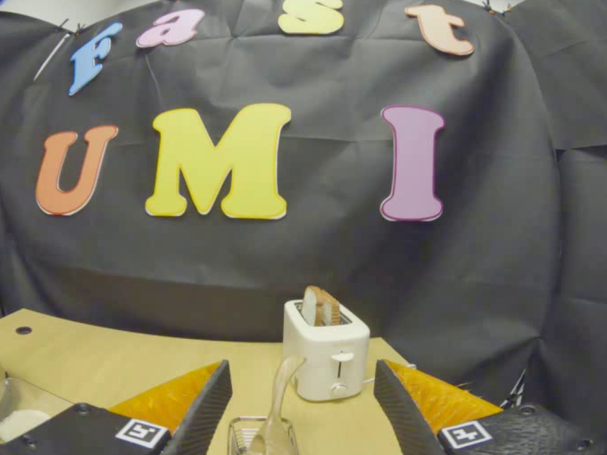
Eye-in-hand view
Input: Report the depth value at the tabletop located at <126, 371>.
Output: 18.1 in.
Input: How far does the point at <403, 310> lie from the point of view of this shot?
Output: 26.8 in.
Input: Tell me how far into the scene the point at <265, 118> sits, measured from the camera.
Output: 25.7 in.
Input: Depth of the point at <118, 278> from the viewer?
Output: 25.6 in.
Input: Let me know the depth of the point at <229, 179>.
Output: 25.9 in.
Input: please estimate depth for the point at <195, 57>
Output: 26.7 in.
